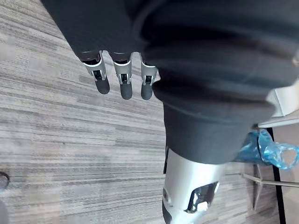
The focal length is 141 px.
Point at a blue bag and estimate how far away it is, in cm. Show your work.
Position in the image: (268, 149)
Edge pixels: (265, 164), (270, 135)
Apparent size = sqrt((270 - 265)^2 + (164 - 135)^2) = 29 px
True size ≈ 19.1 cm
Depth = focal length * true size / apparent size = 141 * 19.1 / 29 = 92.9 cm
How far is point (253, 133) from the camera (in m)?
0.914
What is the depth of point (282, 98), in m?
0.969
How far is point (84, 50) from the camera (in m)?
0.098
